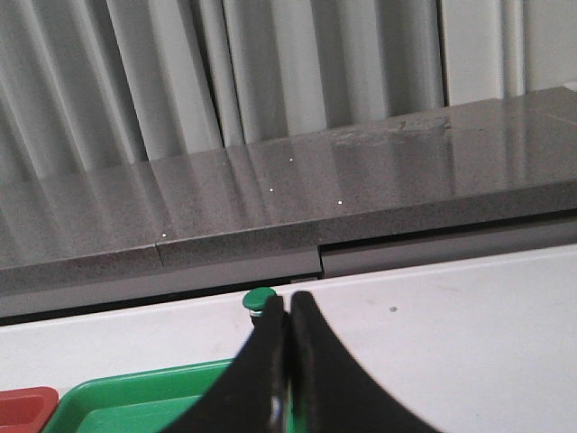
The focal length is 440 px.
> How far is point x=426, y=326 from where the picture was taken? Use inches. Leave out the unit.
19.8
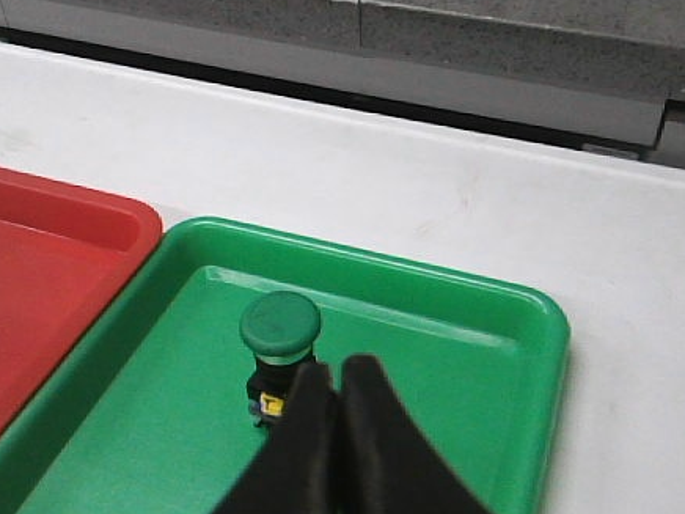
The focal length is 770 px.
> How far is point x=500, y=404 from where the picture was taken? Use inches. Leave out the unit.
16.4
